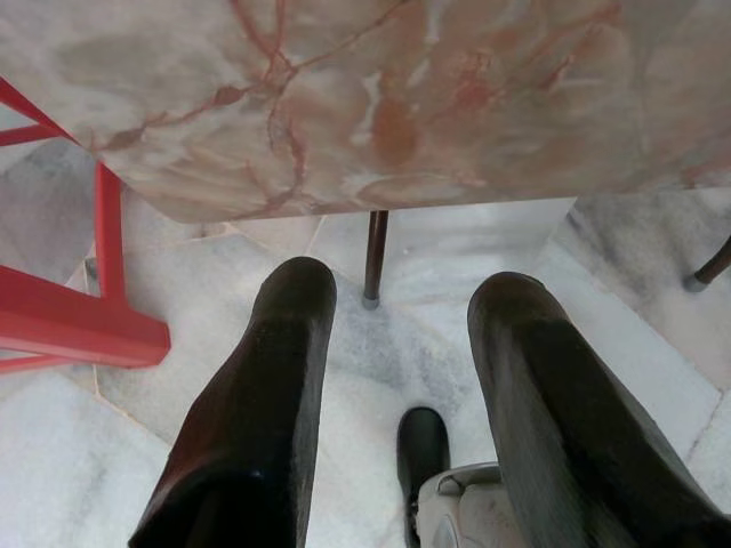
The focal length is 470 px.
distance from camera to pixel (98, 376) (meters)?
0.668 meters
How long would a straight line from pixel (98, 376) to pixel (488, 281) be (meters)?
0.716 meters
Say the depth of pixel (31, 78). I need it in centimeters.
25.0 centimeters
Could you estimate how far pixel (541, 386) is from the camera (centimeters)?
6.6 centimeters
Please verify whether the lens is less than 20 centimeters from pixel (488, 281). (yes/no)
yes
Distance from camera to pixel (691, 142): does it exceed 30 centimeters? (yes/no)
yes
